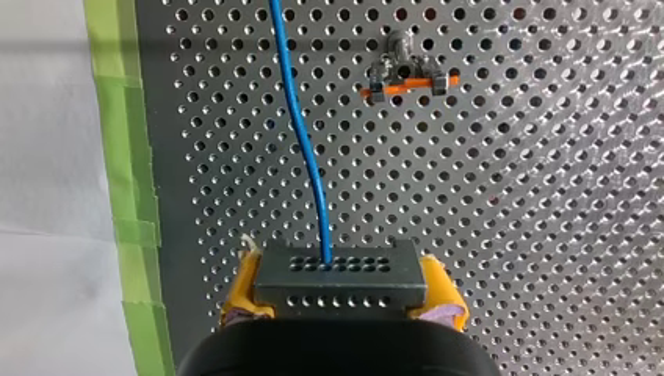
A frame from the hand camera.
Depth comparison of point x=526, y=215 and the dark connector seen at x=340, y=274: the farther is point x=526, y=215.
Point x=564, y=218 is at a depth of 38.0cm.
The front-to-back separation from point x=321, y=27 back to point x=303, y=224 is 6.7cm.
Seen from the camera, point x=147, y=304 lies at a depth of 46.4cm.
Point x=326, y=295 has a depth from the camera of 11.9cm.
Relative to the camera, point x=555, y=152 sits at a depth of 36.4cm.
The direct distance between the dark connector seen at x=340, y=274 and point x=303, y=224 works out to 28.8cm.
